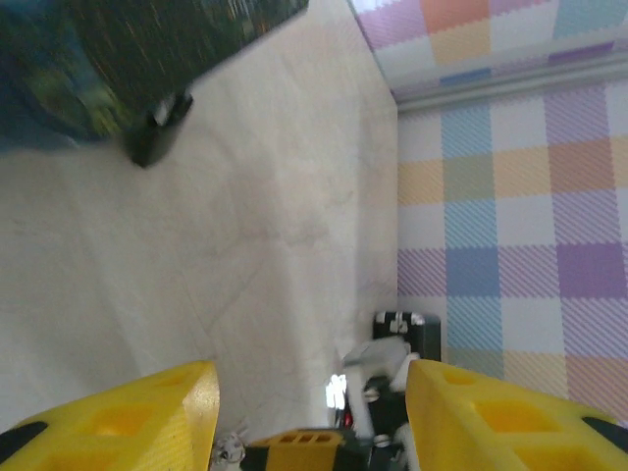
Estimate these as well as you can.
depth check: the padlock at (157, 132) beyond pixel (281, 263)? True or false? False.
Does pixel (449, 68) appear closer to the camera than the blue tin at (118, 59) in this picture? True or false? False.
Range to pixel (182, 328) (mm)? I'd estimate 209 millimeters.
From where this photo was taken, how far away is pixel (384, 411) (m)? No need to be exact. Somewhere near 0.17 meters.
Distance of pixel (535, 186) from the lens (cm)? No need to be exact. Roughly 66 centimeters from the viewpoint.
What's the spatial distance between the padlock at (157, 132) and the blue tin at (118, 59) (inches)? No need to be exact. I get 3 inches.
